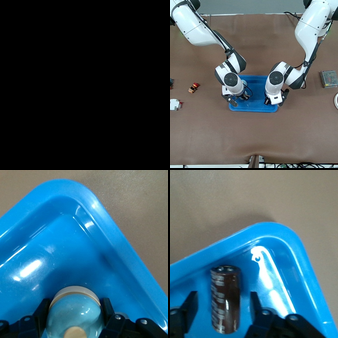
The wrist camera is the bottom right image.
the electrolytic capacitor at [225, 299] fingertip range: 4 cm.
